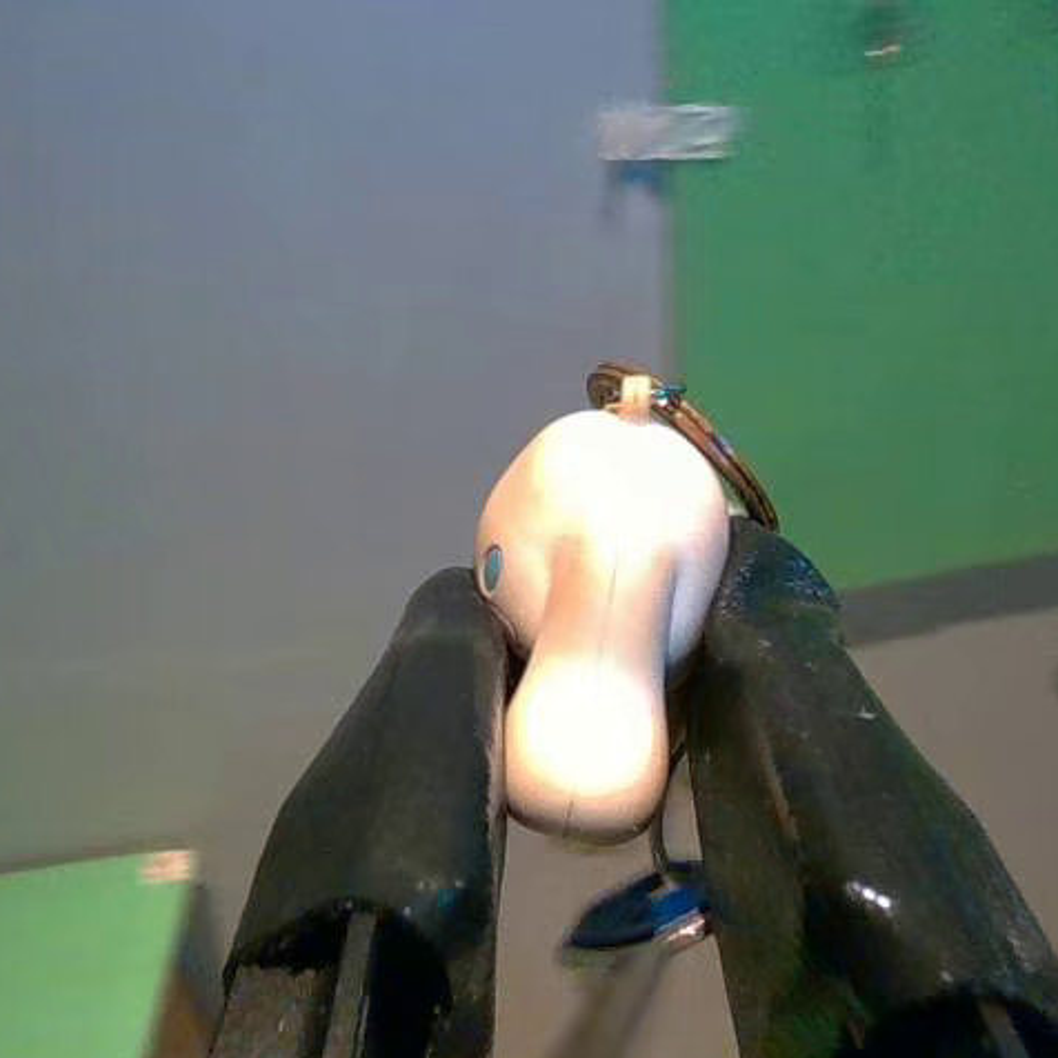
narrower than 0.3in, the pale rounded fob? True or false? false
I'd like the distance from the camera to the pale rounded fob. 3.1in
